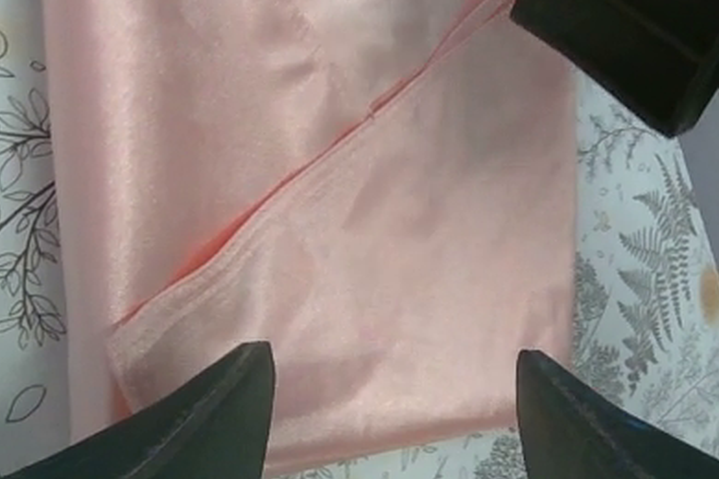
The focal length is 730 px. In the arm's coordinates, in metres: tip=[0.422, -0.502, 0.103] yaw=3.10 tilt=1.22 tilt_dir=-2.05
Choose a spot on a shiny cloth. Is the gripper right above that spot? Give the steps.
Shiny cloth: pixel (312, 135)
Spot straight below the gripper: (192, 365)
Offset right in the picture: about 0.034 m
Offset up in the picture: about 0.072 m
Picture right, in the arm's axes = (cos(yaw), sin(yaw)) = (cos(3.10), sin(3.10)) = (-0.999, 0.042)
Picture up, in the arm's axes = (-sin(yaw), cos(yaw)) = (-0.042, -0.999)
Move = offset right * picture right + offset up * picture up = 0.034 * (-0.999, 0.042) + 0.072 * (-0.042, -0.999) = (-0.037, -0.070) m
New position = tip + move = (0.422, -0.502) + (-0.037, -0.070) = (0.385, -0.572) m
Length of the move = sqrt((-0.037)^2 + (-0.070)^2) = 0.079 m
Lined up (within 0.02 m)? 0.079 >= 0.02, so no
